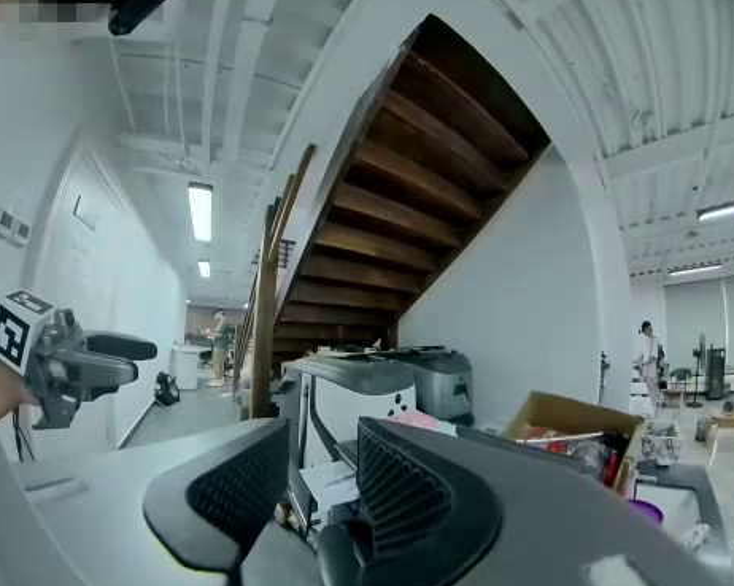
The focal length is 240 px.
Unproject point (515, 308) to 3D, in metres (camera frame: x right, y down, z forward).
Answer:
(1.025, 0.101, 1.560)

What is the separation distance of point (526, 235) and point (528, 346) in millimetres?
740

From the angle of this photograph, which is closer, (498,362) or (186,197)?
(498,362)

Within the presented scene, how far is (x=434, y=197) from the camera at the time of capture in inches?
58.29

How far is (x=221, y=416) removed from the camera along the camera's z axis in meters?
2.500

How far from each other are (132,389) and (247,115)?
9.161ft

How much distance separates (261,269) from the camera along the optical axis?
186.2 centimetres

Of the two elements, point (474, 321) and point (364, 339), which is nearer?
point (474, 321)

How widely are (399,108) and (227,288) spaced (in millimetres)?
4264

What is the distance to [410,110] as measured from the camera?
1.055 metres

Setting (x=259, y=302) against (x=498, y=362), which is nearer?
(x=498, y=362)

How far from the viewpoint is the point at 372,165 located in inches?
46.64

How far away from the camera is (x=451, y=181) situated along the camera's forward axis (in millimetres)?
1534

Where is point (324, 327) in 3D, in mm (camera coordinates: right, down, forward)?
(-399, 335, 2250)

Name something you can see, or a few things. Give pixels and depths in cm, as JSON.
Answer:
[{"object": "drawer", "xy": [328, 489], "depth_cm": 50.9}]

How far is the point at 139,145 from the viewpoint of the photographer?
0.967 metres

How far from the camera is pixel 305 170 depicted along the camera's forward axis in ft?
4.717

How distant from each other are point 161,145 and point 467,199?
2.077 metres
